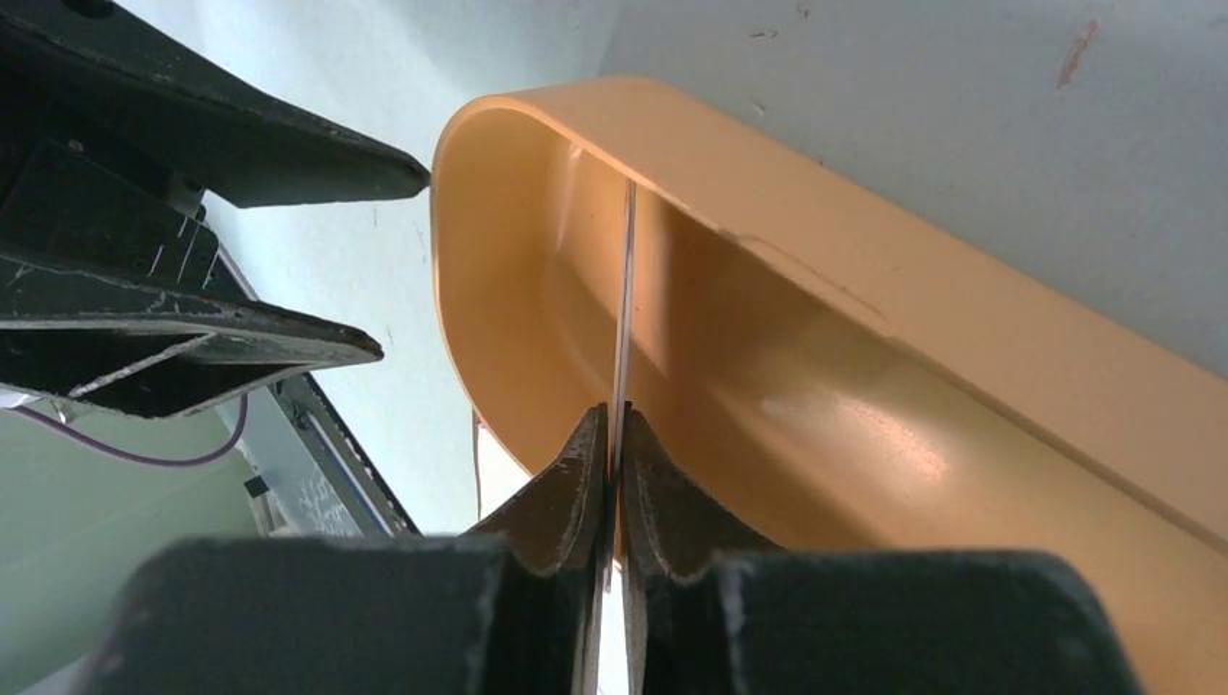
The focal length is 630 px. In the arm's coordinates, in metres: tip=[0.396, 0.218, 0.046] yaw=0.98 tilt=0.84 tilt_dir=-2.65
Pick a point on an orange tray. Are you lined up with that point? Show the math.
Orange tray: at (927, 310)
Spot straight below the gripper: (699, 364)
Gap right in the picture ≈ 0.061 m
Gap up in the picture ≈ 0.051 m
Picture right, in the arm's axes = (cos(yaw), sin(yaw)) = (cos(0.98), sin(0.98)) = (0.557, 0.830)
Picture up, in the arm's axes = (-sin(yaw), cos(yaw)) = (-0.830, 0.557)
Move = gap right × picture right + gap up × picture up = 0.061 × (0.557, 0.830) + 0.051 × (-0.830, 0.557) = (-0.008, 0.079) m
Target = tip + move = (0.396, 0.218) + (-0.008, 0.079) = (0.388, 0.297) m
Length of the move = √((-0.008)² + 0.079²) = 0.079 m
Lined up (within 0.02 m)? 0.079 ≥ 0.02, so no
